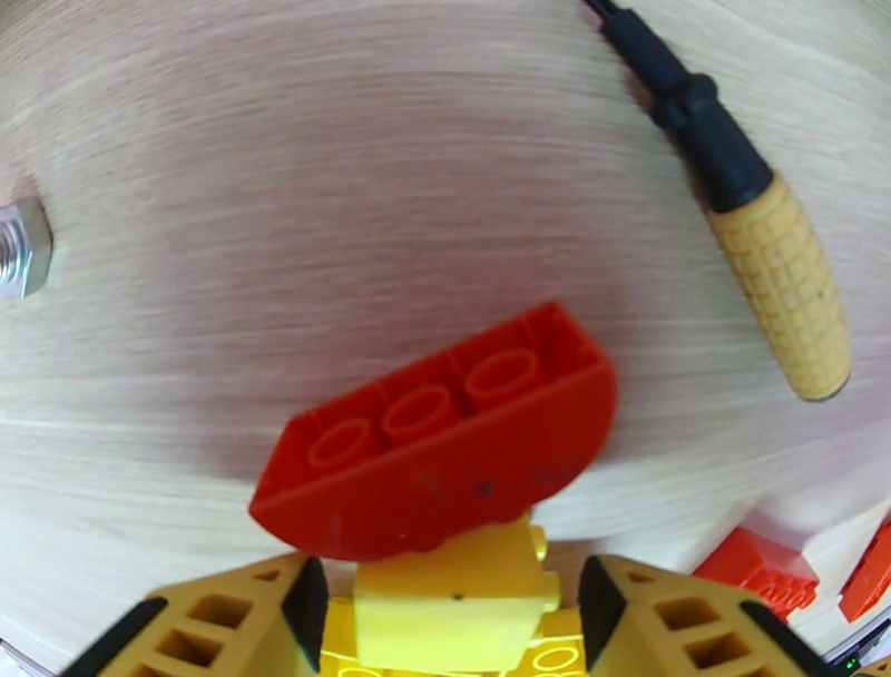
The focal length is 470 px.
Give the coordinates of the yellowish handle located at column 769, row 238 relative to where the fingertips meet when the gripper is closed, in cm, camera axes x right, y up, z backward.
Answer: (5.7, 6.9, 2.0)
